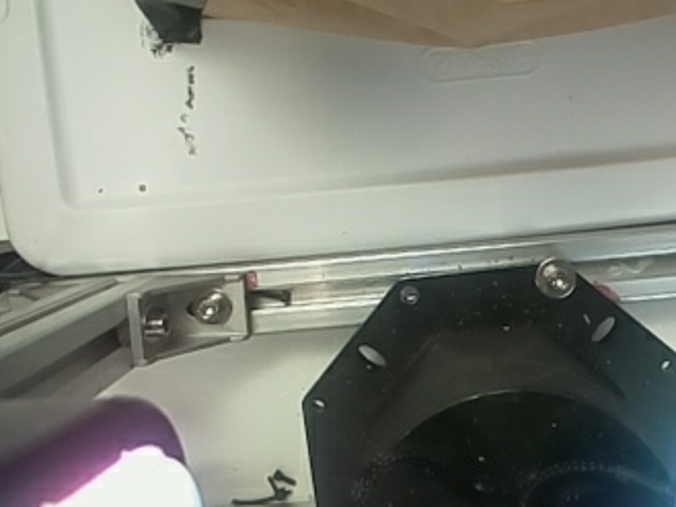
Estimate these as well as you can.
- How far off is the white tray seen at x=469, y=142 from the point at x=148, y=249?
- About 5.2 inches.
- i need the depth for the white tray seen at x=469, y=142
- 10.5 inches or so.
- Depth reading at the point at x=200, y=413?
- 11.2 inches from the camera.
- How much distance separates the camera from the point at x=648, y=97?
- 10.2 inches or so.
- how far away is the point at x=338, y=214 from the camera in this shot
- The point at x=338, y=214 sits about 10.6 inches away.
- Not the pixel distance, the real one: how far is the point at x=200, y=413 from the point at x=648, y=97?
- They're about 8.7 inches apart.
